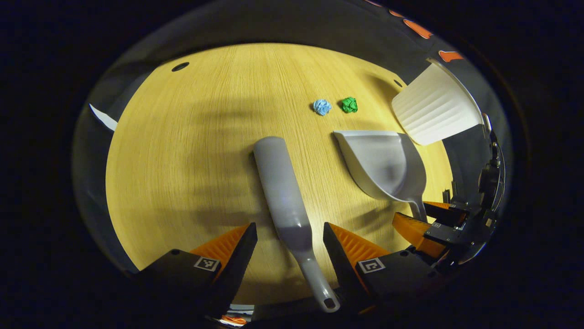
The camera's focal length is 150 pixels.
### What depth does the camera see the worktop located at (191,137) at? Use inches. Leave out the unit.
7.1

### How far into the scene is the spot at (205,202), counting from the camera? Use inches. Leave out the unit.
6.4

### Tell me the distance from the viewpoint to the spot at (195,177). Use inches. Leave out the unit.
6.6

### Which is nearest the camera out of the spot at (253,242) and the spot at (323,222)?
spot at (253,242)

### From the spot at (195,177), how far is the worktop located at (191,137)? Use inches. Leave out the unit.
2.9

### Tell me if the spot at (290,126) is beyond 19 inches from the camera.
Nope.

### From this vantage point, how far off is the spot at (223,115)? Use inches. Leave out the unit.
7.9

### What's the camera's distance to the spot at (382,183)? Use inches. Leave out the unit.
8.9

